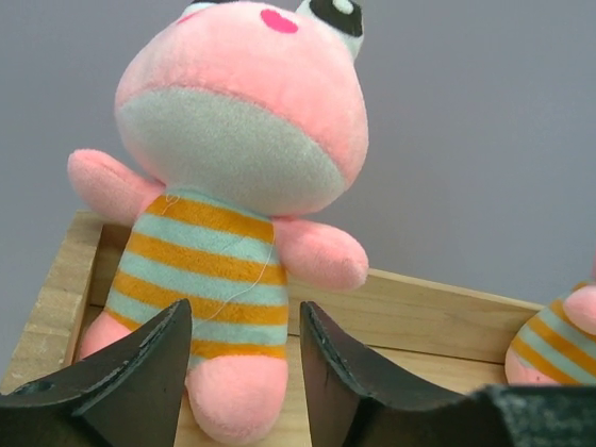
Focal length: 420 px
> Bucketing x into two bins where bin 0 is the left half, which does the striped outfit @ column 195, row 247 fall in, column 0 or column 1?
column 0
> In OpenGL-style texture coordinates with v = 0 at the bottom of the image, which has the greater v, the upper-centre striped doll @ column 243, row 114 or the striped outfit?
the upper-centre striped doll
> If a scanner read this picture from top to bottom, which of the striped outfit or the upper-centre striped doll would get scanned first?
the upper-centre striped doll
